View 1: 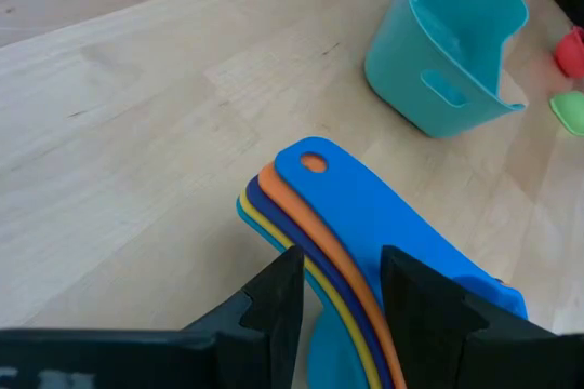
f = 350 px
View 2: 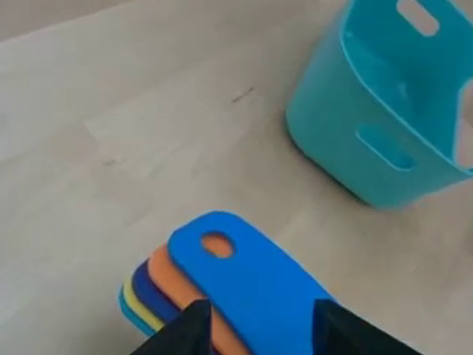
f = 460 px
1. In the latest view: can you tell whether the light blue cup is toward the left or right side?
right
